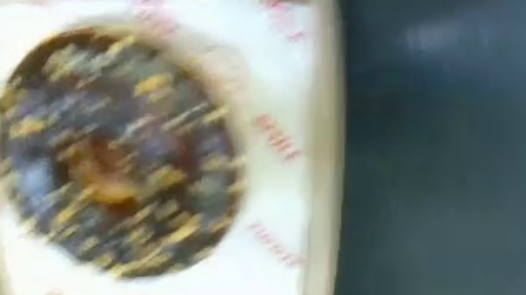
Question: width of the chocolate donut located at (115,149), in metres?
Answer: 0.088 m

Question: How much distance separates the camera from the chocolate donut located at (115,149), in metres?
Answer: 0.194 m

